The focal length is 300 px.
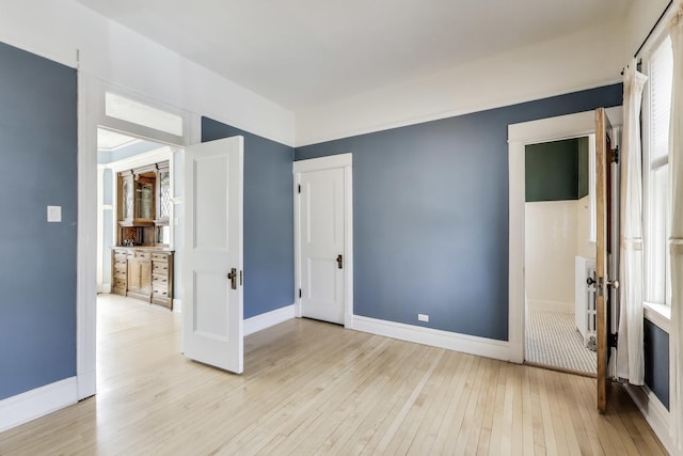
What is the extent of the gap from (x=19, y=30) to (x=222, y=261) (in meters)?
2.12

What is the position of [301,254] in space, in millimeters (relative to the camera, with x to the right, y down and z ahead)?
(-587, 392, 4473)

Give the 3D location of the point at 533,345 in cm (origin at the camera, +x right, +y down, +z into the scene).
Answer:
(215, 132, 343)

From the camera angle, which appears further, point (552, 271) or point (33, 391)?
point (552, 271)

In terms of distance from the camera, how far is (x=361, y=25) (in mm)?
2629

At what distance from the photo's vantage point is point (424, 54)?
10.1 ft

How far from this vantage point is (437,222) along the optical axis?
3.41 meters

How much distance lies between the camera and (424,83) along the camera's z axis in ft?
11.5

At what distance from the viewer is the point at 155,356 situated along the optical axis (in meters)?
3.13

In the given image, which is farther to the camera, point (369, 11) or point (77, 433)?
point (369, 11)

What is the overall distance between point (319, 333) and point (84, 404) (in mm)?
2253

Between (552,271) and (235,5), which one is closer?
(235,5)

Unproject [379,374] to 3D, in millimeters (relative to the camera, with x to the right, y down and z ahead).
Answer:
(345, 1332, 2775)

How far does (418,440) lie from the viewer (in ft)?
6.25

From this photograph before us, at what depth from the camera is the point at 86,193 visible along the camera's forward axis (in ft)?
7.94

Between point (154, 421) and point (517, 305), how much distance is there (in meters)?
3.16

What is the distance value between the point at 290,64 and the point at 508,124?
2.33 meters

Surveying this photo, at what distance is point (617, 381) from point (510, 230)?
1.47m

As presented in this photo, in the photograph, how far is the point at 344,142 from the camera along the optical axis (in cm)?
410

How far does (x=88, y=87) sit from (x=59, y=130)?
42cm

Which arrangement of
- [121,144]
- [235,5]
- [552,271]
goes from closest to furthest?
[235,5] < [552,271] < [121,144]

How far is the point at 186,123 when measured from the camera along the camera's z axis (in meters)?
3.18

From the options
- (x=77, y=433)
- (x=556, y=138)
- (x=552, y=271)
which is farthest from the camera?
(x=552, y=271)
